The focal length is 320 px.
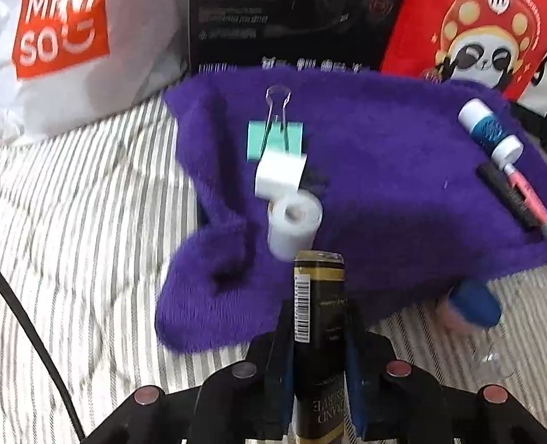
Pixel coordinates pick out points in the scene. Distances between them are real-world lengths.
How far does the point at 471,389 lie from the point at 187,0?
0.382 metres

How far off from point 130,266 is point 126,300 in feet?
0.074

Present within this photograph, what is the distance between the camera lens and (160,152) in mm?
246

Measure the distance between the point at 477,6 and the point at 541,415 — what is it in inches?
15.13

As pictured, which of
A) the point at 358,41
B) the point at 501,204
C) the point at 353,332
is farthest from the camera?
the point at 358,41

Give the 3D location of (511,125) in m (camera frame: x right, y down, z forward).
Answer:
(0.261, -0.111, 0.269)

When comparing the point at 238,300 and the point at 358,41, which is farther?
the point at 358,41

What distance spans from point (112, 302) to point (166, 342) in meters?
0.048

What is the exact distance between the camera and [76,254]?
0.188 meters

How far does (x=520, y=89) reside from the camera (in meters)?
0.319

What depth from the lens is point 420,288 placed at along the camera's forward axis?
0.512ft

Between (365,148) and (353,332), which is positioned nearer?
(353,332)

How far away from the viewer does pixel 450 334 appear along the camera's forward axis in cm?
17.1

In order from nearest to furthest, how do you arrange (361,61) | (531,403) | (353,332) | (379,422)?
(379,422)
(353,332)
(531,403)
(361,61)

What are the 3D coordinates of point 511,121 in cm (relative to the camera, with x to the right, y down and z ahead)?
(26.3, -11.7, 27.0)

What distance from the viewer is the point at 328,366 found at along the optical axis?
92mm

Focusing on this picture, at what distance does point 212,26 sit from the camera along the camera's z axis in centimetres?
25.6

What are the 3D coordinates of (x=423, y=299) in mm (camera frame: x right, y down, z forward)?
(87, 45, 166)

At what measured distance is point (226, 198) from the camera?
19.1 centimetres

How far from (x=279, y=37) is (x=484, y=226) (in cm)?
25.8

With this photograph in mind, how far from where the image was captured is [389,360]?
7.9 cm

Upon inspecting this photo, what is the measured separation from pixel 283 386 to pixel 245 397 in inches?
0.41

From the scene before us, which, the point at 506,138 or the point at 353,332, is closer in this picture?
the point at 353,332
